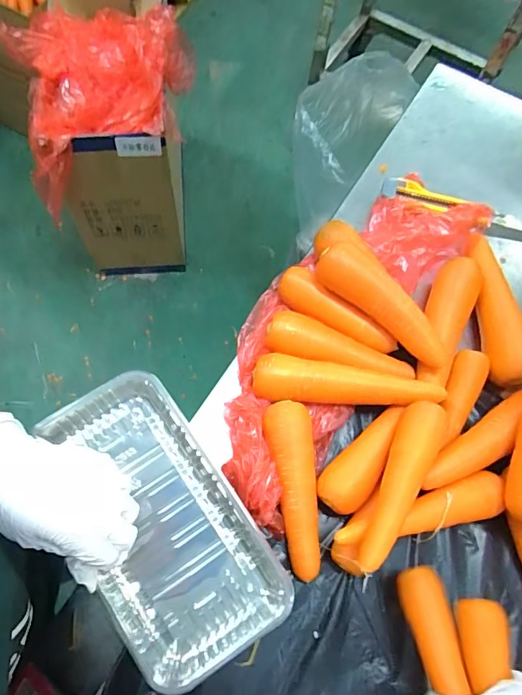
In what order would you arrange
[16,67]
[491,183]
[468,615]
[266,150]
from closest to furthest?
[468,615] < [491,183] < [16,67] < [266,150]

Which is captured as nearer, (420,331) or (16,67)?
(420,331)

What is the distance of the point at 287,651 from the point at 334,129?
3.137 ft

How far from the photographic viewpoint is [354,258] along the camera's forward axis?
494mm

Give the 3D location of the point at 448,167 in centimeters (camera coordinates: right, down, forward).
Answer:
(25.4, -24.0, 67.1)

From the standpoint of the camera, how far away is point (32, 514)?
275 mm

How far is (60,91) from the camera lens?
979 millimetres

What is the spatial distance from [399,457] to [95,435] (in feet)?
0.92

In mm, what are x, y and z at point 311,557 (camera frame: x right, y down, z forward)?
(49, 208, 414)

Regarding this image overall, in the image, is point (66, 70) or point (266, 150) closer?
point (66, 70)

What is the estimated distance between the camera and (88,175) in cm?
105.0

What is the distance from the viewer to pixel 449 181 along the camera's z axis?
672 mm

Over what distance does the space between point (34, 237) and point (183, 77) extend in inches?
27.78

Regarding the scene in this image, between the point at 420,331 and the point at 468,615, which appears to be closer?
the point at 468,615

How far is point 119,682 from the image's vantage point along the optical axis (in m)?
0.38

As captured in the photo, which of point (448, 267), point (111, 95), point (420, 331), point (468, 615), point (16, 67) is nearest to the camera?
point (468, 615)

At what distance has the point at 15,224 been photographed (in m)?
1.47

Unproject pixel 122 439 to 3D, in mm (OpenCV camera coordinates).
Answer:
(-125, 84, 379)

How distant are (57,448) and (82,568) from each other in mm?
93

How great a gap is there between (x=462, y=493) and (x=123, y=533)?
1.082ft

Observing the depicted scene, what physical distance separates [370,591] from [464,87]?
0.69m

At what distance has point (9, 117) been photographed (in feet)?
4.91

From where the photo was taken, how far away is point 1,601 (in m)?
0.25
